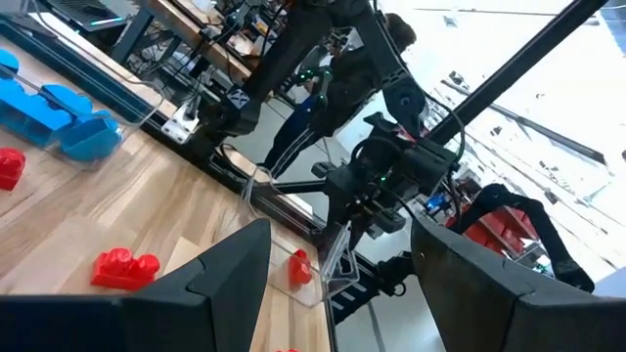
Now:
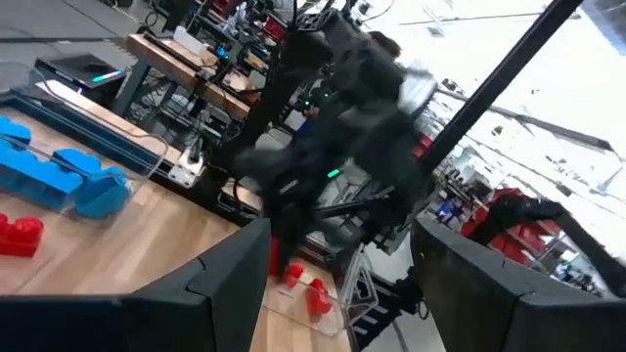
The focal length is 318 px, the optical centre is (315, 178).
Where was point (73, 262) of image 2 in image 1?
[55, 201]
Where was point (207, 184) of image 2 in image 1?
[201, 143]
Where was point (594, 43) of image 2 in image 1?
[606, 53]
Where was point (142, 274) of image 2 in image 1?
[126, 222]
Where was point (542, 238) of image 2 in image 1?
[522, 240]
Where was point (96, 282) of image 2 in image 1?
[77, 223]
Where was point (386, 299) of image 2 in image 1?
[367, 279]
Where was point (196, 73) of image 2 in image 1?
[200, 30]
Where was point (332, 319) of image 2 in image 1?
[311, 290]
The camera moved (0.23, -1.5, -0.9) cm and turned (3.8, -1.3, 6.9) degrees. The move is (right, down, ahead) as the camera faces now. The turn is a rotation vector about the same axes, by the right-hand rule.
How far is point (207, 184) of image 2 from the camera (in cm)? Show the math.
Same point in image 1: (201, 143)
Lens distortion: small
Without the rotation = (201, 143) rotated by (-3.8, 1.3, -6.9) degrees = (207, 178)
Shift in y = 178 - 184 = -6 px, too small to triangulate
Depth ≈ 66.7 cm
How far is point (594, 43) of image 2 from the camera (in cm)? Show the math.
Same point in image 1: (606, 53)
Lens distortion: small
Without the rotation = (606, 53) rotated by (-3.8, 1.3, -6.9) degrees = (595, 41)
Shift in y = 41 - 43 = -2 px, too small to triangulate
Depth ≈ 281.2 cm
